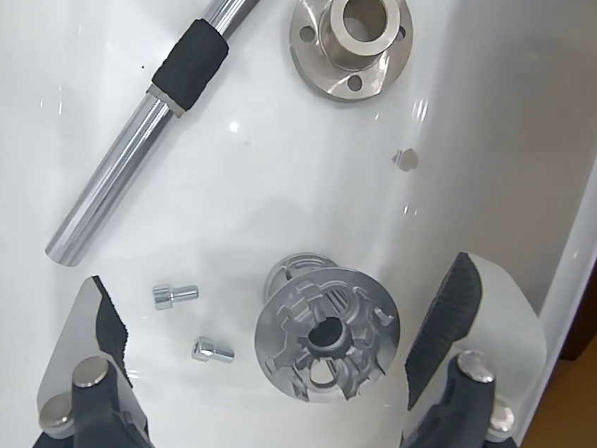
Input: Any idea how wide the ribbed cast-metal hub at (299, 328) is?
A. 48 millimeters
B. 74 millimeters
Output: A
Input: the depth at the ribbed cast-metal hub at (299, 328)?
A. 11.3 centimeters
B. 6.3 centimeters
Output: A
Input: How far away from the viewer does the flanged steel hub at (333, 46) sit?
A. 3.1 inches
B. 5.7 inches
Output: B
